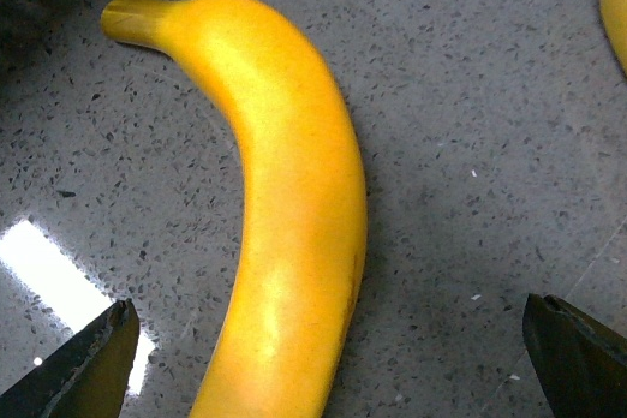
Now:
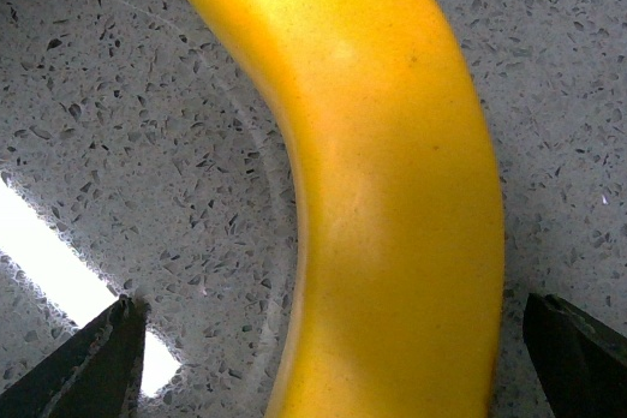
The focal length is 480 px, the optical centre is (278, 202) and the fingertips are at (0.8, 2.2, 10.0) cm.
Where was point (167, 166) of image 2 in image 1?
[169, 168]
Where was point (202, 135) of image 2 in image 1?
[190, 147]
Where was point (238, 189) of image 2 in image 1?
[215, 180]
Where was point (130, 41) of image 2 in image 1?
[143, 91]
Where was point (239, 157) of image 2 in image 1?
[215, 159]
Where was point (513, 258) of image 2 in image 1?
[407, 217]
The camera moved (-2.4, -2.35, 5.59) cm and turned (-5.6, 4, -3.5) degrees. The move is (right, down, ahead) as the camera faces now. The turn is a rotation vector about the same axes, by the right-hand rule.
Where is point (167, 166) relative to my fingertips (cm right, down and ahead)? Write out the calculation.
Same point in image 1: (169, 168)
Lens distortion: small
Corrected for the turn = (169, 168) rotated by (5.6, -4, 3.5) degrees = (135, 111)
Parallax in y = 111 - 166 = -55 px
Pixels from centre = 111 - 202 = -91 px
Depth = (focal length * move down - pixels from centre * move ahead) / parallax = (480 * (-2.35) - (-91) * 5.59) / (-55) = (-1128 - (-508.69)) / (-55) = -619.31 / (-55) = 11.3 cm
Right of the camera = (x - centre x) * depth / focal length = (167 - 278) * 11.3 / 480 = -2.6 cm
Down from the camera = (y - centre y) * depth / focal length = (166 - 202) * 11.3 / 480 = -0.8 cm
Offset = (right, down, depth) - fingertips = (-2.6, -0.8, 11.3) - (0.8, 2.2, 10.0) = (-3.4, -3.0, 1.3) cm
Between the fingers? no
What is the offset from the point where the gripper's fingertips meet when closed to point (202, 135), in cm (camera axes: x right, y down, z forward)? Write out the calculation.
Same point in image 1: (190, 147)
Lens distortion: small
Corrected for the turn = (190, 147) rotated by (5.6, -4, 3.5) degrees = (158, 91)
Parallax in x = 158 - 202 = -44 px
Pixels from centre = 158 - 278 = -120 px
Depth = (focal length * move right - pixels from centre * move ahead) / parallax = (480 * (-2.4) - (-120) * 5.59) / (-44) = (-1152 - (-670.8)) / (-44) = -481.2 / (-44) = 10.9 cm
Right of the camera = (x - centre x) * depth / focal length = (202 - 278) * 10.9 / 480 = -1.7 cm
Down from the camera = (y - centre y) * depth / focal length = (135 - 202) * 10.9 / 480 = -1.5 cm
Offset = (right, down, depth) - fingertips = (-1.7, -1.5, 10.9) - (0.8, 2.2, 10.0) = (-2.5, -3.7, 0.9) cm
Between the fingers? no
